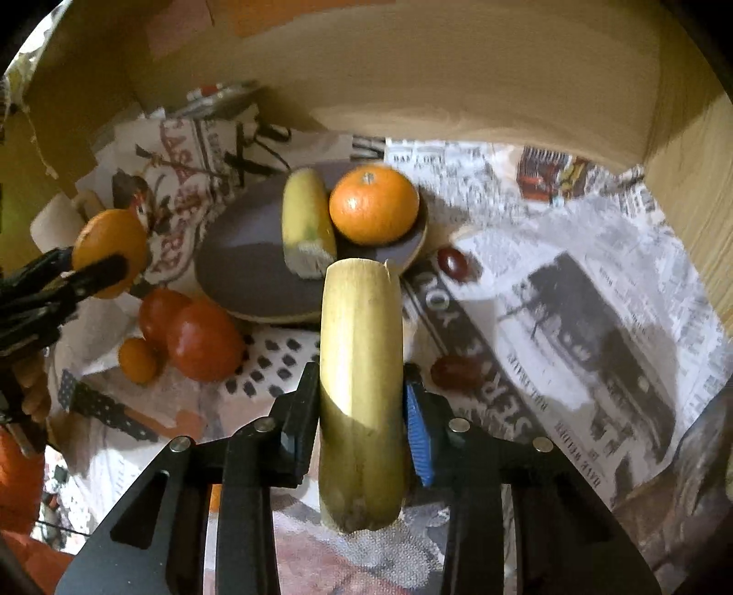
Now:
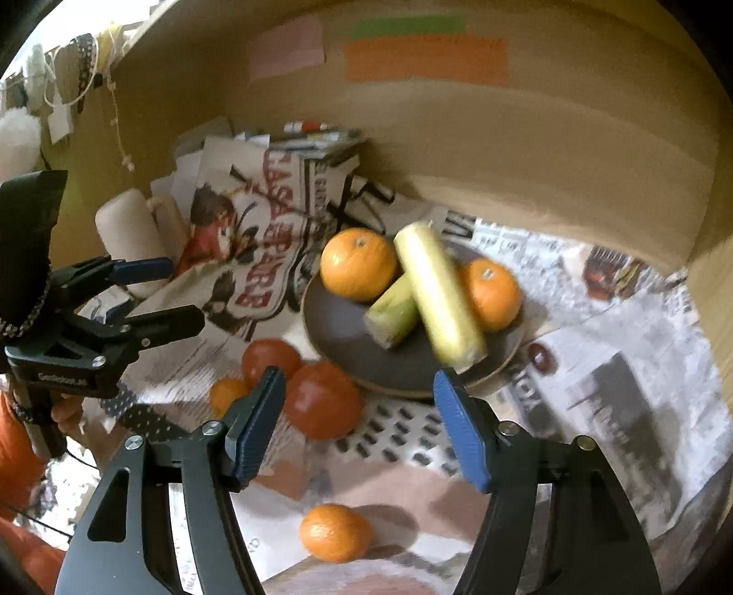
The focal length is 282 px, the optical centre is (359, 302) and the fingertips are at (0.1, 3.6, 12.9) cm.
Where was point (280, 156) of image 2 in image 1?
[173, 123]
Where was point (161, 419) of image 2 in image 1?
[96, 394]
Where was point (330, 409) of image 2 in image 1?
[204, 349]
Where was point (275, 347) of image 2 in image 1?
[167, 299]
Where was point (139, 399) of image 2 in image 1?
[78, 380]
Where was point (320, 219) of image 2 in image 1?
[219, 172]
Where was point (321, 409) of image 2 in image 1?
[195, 350]
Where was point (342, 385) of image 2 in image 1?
[214, 323]
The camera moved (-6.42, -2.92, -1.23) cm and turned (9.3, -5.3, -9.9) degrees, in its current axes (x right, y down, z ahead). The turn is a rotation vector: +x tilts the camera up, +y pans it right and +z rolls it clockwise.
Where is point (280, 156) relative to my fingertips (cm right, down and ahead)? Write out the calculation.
In image 1: (173, 123)
Lens distortion: too large to triangulate
Estimated depth ≈ 28.2 cm
Right of the camera ≈ -9.0 cm
Down from the camera ≈ -16.7 cm
Offset = (right, down, depth) − fingertips = (-9.0, -16.7, 28.2) − (0.1, 3.6, 12.9) = (-9.1, -20.3, 15.3) cm
Would the fingertips close on that exact spot? no
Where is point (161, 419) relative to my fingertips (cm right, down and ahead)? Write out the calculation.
In image 1: (96, 394)
Lens distortion: too large to triangulate
Estimated depth ≈ 17.1 cm
Right of the camera ≈ -15.9 cm
Down from the camera ≈ 9.4 cm
Offset = (right, down, depth) − fingertips = (-15.9, 9.4, 17.1) − (0.1, 3.6, 12.9) = (-16.0, 5.8, 4.2) cm
Would the fingertips close on that exact spot? no
